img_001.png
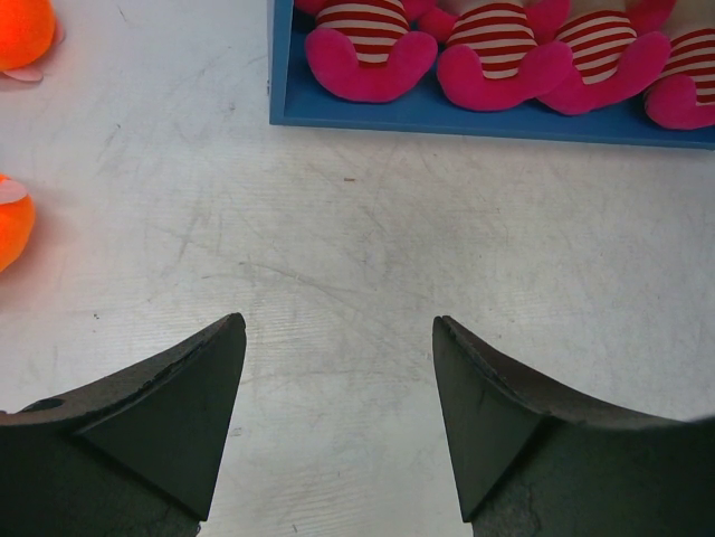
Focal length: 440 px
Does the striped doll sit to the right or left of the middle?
Right.

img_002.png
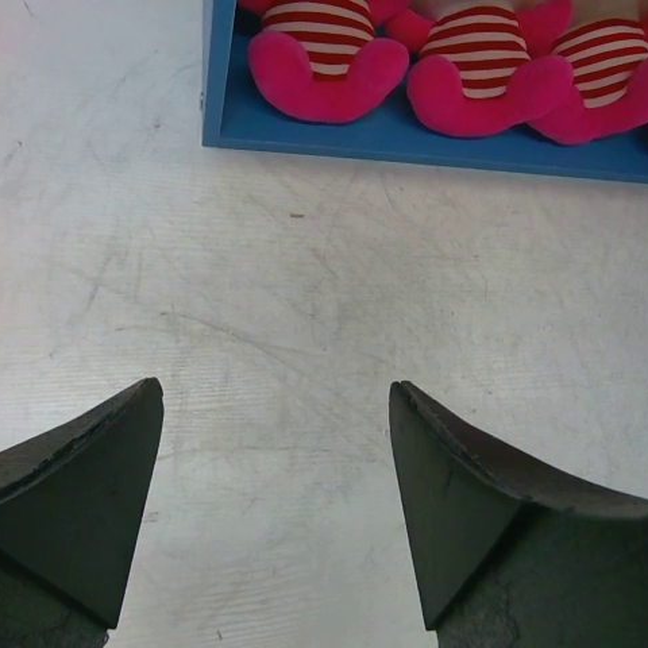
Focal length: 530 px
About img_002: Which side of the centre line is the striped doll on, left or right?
Right.

